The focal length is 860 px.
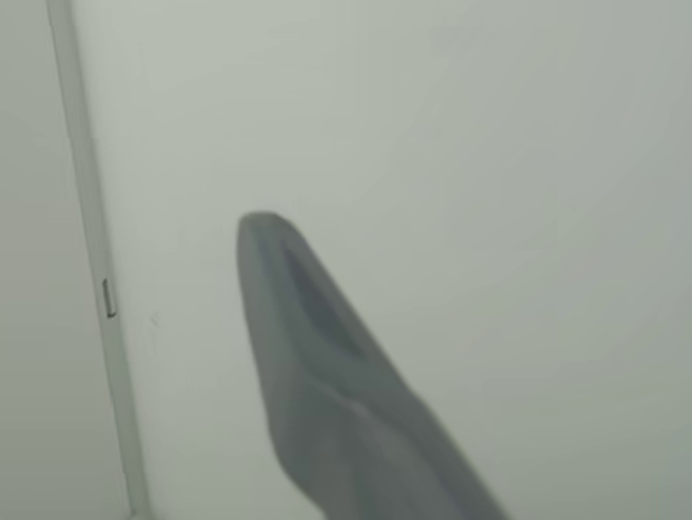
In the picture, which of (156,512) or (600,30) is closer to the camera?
(600,30)

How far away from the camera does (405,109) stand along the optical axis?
614 millimetres

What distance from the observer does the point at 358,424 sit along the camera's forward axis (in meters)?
0.08

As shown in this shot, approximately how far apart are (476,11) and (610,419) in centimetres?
28.4

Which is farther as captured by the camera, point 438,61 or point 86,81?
point 86,81

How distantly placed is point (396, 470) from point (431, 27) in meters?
0.55

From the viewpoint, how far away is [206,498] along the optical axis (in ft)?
2.58

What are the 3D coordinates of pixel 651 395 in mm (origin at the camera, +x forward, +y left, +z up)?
(624, -189, -84)

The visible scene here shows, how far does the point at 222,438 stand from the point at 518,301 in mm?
285

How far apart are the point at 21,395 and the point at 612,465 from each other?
419 millimetres

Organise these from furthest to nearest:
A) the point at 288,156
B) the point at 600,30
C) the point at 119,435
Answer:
the point at 119,435
the point at 288,156
the point at 600,30

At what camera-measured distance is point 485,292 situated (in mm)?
637

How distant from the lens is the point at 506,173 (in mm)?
607

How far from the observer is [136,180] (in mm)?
704

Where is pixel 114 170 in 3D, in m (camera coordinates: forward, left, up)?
(0.708, 0.194, 0.076)

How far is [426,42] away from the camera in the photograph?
0.60 meters

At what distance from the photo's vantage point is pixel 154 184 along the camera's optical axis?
2.294 feet
